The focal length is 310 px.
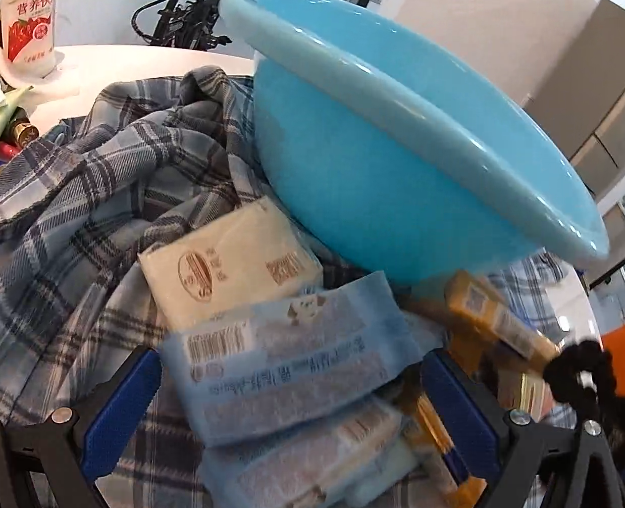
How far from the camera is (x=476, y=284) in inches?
4.86

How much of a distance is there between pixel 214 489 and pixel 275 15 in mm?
179

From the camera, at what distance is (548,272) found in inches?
12.14

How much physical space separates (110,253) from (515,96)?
1.952 m

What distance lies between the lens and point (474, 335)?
12.8 cm

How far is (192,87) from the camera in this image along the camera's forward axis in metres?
0.189

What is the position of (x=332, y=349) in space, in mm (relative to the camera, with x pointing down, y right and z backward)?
(32, 7, -100)

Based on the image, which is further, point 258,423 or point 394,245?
point 394,245

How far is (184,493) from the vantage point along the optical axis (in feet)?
0.310

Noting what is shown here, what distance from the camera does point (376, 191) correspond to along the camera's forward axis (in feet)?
0.410

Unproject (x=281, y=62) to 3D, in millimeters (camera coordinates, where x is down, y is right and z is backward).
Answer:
(-61, -9, -85)

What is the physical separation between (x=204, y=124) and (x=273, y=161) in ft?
0.201

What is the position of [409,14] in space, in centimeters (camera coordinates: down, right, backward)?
(-106.0, 45.4, -102.8)

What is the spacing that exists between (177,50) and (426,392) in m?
0.424

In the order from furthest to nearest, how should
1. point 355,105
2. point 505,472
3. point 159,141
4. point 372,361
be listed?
point 159,141 > point 372,361 > point 355,105 > point 505,472

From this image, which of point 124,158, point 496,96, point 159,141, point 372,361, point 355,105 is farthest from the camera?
point 496,96

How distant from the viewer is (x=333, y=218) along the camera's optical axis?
15.7 centimetres

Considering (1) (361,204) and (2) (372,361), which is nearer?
(2) (372,361)

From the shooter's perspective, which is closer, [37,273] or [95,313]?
[37,273]

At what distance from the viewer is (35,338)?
0.302ft

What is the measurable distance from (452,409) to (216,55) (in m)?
0.419

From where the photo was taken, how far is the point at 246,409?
89mm
